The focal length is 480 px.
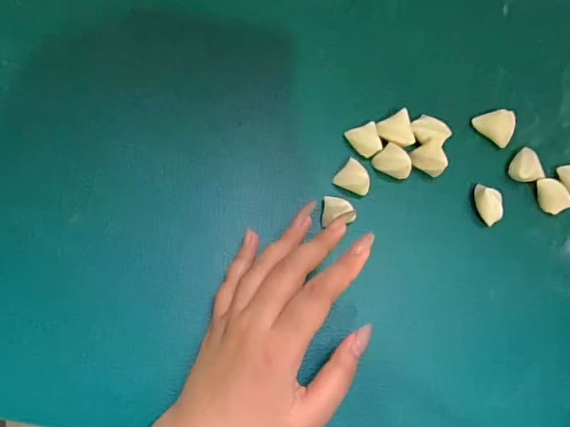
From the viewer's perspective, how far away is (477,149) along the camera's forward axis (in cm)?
37.1

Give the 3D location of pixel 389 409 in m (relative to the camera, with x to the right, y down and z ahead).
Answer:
(0.072, 0.136, 0.319)

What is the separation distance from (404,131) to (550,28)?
0.511ft

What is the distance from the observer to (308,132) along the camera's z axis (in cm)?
36.2

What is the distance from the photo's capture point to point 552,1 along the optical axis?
16.16 inches

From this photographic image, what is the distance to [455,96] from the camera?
379 millimetres

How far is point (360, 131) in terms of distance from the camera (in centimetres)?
35.7

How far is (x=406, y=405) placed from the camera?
1.050 feet

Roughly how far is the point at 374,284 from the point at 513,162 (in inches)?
5.47

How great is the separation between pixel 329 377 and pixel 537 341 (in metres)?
0.167

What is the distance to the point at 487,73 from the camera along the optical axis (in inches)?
15.23

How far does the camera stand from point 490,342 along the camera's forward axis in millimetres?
339

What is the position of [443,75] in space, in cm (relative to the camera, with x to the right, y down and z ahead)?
(11.9, -10.0, 38.2)

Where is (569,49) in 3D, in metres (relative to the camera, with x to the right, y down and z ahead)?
(0.221, -0.124, 0.401)

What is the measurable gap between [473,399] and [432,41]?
26.6cm

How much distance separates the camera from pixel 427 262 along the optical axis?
34.6cm

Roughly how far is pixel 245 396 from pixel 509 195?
0.242 m

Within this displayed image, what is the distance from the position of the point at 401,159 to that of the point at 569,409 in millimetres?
214
